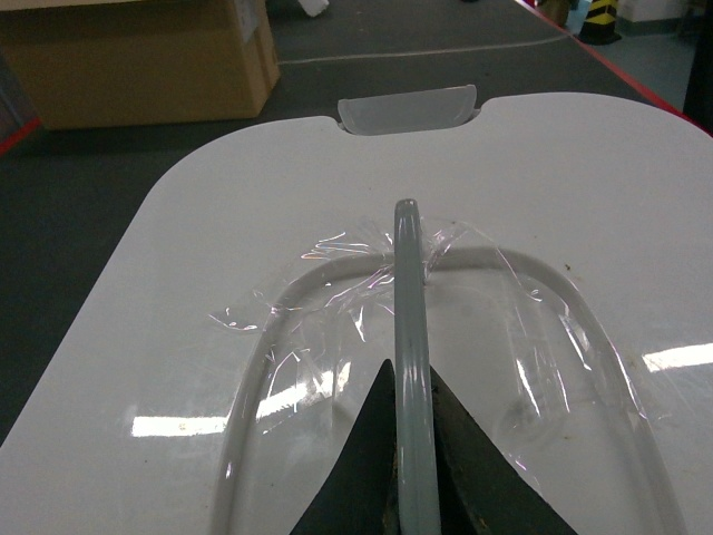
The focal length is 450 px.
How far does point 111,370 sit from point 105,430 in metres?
0.020

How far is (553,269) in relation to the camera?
5.53 inches

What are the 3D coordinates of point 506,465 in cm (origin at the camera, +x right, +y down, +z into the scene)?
(2.1, 2.8, 6.7)

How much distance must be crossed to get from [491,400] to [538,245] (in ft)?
0.196

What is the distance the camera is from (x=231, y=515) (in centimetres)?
10.1

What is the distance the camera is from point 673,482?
0.314 feet

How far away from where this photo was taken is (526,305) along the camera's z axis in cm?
13.2

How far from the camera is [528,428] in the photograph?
0.352ft

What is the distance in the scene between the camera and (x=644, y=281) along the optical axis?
13.5 centimetres

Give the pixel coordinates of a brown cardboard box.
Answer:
[135, 57]

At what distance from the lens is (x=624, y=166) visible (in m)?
0.174

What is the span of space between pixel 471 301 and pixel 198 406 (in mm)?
82

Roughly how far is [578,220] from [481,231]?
34 mm

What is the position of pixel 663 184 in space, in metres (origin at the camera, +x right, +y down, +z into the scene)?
(0.110, -0.035, 0.166)

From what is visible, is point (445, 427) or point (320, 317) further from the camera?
point (320, 317)

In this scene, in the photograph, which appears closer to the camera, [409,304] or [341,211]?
[409,304]

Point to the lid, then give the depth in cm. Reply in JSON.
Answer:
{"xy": [224, 246], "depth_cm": 16.5}

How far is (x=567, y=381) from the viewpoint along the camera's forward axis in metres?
0.114

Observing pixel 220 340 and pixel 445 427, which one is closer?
pixel 445 427
